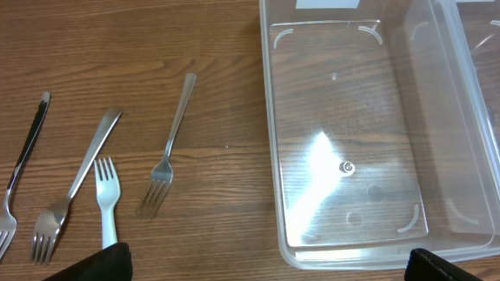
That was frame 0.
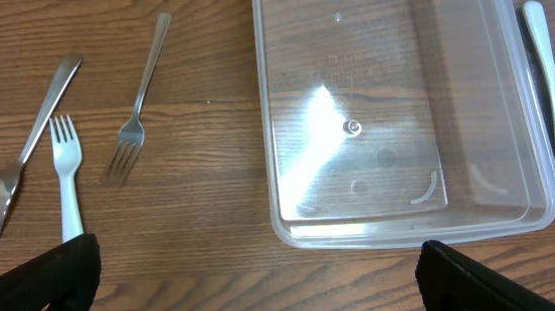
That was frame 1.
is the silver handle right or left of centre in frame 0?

Left.

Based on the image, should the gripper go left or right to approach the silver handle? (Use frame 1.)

Left.

